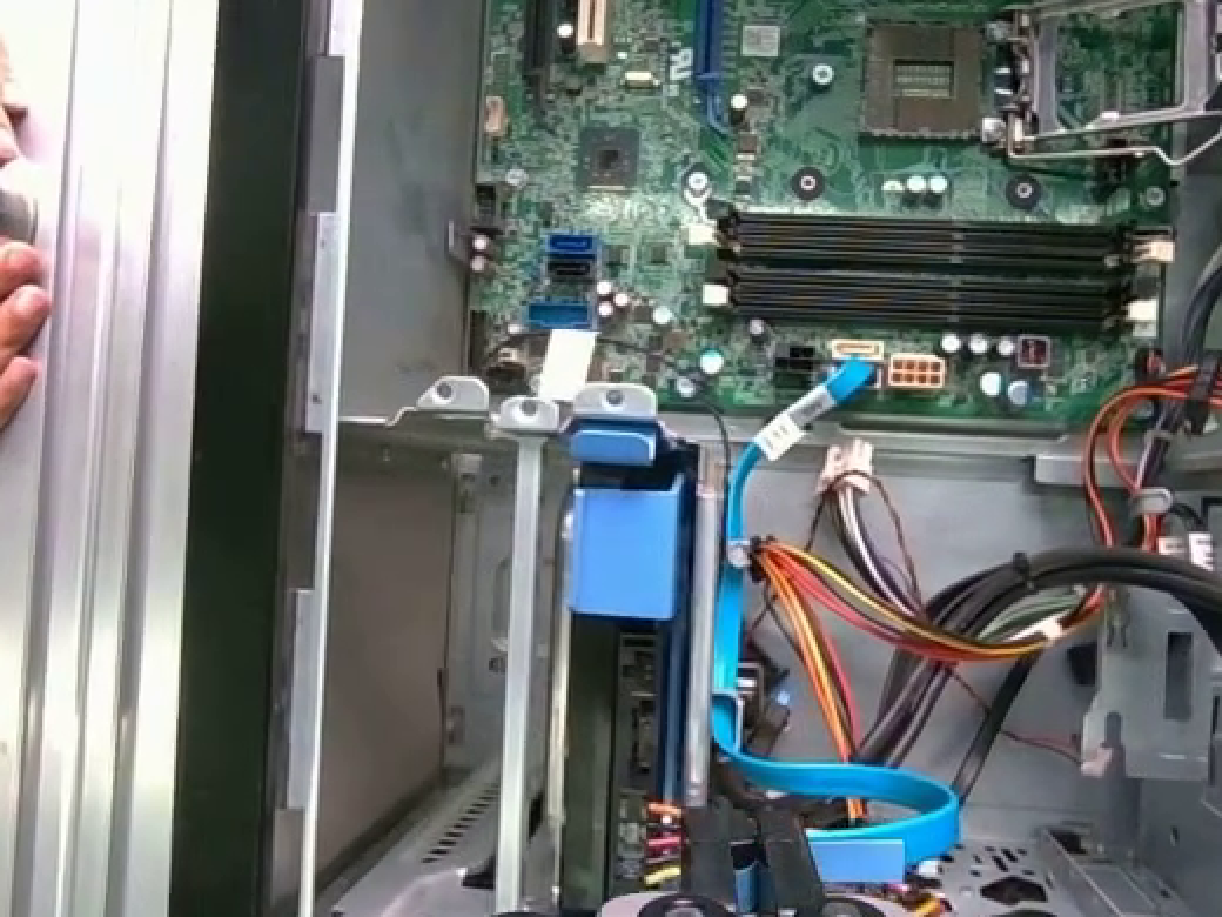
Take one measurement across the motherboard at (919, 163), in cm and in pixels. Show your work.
Physical span ≈ 24.5 cm
Edges: (481, 149), (1169, 171)
Span in pixels = √((1169 − 481)² + (171 − 149)²) = 688 px
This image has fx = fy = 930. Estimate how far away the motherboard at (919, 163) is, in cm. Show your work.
Distance = focal length × physical span / span in pixels = 930 × 24.5 / 688 = 33.1 cm
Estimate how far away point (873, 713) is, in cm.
33.2
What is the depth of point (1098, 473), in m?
0.323
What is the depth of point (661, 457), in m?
0.199
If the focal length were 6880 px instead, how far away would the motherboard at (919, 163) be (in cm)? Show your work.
Distance = focal length × physical span / span in pixels = 6880 × 24.5 / 688 = 245.0 cm
